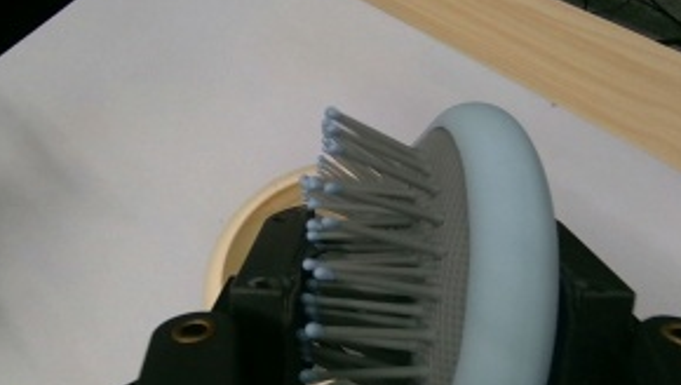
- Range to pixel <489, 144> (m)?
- 0.081 m
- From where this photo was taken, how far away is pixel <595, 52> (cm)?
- 35.2 cm
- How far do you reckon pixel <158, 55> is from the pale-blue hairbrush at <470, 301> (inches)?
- 15.8 in
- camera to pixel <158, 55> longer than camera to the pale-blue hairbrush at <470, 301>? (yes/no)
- yes
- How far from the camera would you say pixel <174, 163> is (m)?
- 0.358 m
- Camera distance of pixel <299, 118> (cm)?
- 35.4 cm
